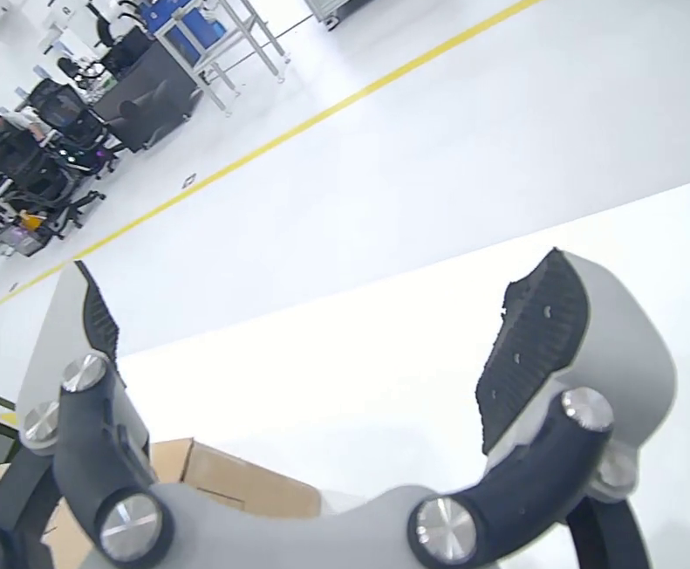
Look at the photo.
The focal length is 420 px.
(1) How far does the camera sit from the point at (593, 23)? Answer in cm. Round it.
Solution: The camera is 144 cm from the point at (593, 23).
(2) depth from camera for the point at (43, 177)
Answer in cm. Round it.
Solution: It's about 388 cm away.
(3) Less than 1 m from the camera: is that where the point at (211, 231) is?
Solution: No.
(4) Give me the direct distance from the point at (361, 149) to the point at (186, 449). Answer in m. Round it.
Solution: About 1.72 m.
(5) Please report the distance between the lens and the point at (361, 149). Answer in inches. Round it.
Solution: About 72 in.
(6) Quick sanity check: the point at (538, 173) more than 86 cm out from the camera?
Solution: Yes.
